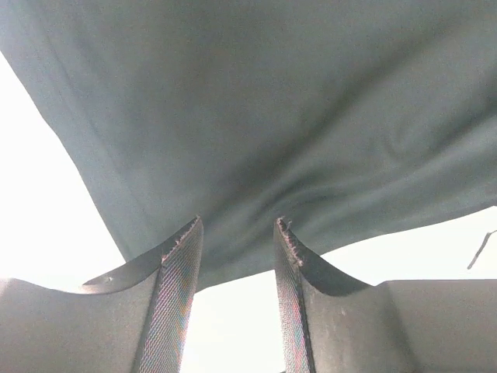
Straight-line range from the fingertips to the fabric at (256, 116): 6.3 centimeters.
